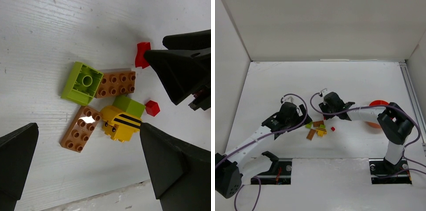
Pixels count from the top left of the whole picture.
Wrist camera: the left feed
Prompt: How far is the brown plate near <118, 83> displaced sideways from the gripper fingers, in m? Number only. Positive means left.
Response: -0.038

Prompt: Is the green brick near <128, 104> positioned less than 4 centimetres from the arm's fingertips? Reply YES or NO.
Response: NO

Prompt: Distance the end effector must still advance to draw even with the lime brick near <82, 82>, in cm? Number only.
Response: 6.4

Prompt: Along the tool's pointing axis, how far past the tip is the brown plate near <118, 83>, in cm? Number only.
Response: 9.1

